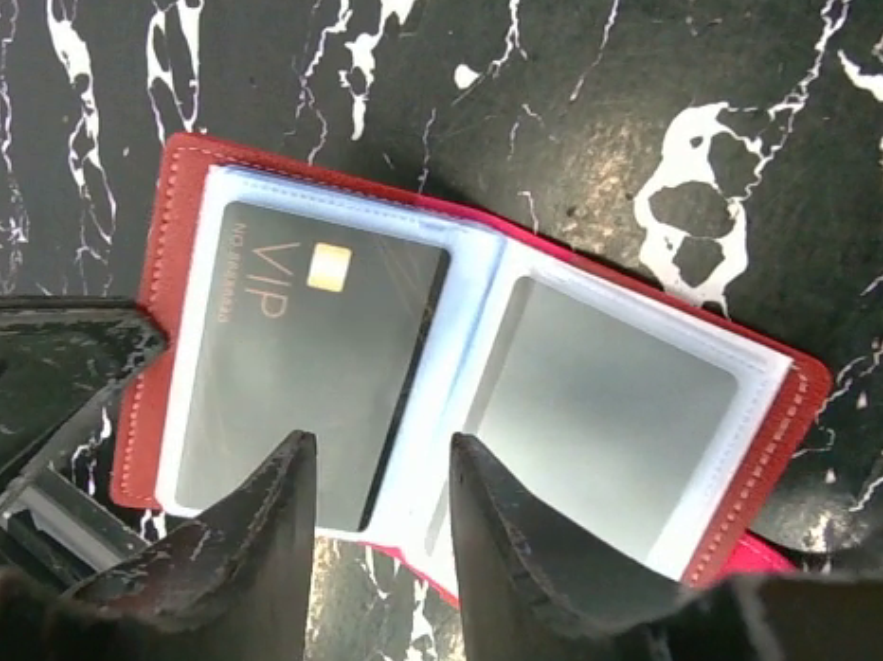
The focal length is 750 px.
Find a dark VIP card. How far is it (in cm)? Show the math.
Position in the image: (321, 305)
Opposite edges: (201, 352), (406, 397)
Span in pixels = sqrt((406 - 201)^2 + (397 - 352)^2) = 210 px
True span ≈ 5.2 cm
Depth = focal length * true span / span in pixels = 750 * 5.2 / 210 = 18.6 cm
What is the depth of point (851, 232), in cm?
14.0
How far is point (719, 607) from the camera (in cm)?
3.7
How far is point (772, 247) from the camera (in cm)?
14.8
